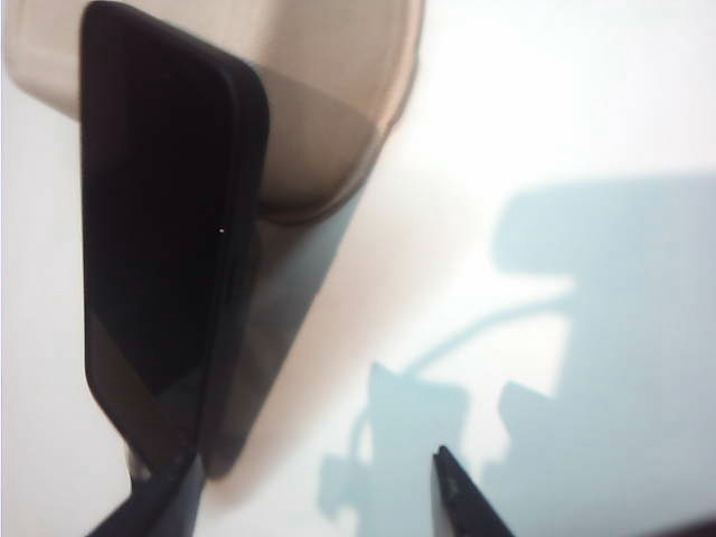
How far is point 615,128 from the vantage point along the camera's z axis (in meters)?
0.141

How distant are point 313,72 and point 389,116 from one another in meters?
0.032

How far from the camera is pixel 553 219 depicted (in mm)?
149

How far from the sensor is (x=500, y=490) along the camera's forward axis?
15.4 centimetres

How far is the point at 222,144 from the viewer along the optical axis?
0.416 feet

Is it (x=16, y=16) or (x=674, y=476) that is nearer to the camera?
(x=674, y=476)

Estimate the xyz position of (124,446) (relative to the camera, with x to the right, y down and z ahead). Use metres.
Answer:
(-0.114, 0.086, 0.244)

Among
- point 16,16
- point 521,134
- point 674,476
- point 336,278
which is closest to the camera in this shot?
point 674,476

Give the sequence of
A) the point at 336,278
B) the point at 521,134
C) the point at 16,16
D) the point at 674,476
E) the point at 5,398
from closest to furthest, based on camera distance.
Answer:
the point at 674,476 < the point at 521,134 < the point at 336,278 < the point at 16,16 < the point at 5,398

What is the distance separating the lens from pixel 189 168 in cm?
13.7

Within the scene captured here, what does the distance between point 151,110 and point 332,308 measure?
0.089 metres

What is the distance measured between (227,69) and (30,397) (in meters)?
0.259

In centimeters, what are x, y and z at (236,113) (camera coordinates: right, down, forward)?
(-3.0, -3.7, 12.2)

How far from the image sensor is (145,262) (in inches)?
6.44

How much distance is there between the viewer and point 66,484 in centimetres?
26.7

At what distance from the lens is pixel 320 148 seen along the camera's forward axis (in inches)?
6.65

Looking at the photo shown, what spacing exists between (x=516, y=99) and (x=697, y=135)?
0.049 m

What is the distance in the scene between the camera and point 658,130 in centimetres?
13.6

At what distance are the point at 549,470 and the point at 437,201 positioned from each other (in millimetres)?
88

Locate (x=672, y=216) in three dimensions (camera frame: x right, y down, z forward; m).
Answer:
(0.081, -0.013, 0.134)

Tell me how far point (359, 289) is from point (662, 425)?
99mm

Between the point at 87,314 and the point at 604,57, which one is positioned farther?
the point at 87,314

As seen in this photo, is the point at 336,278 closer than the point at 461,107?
No
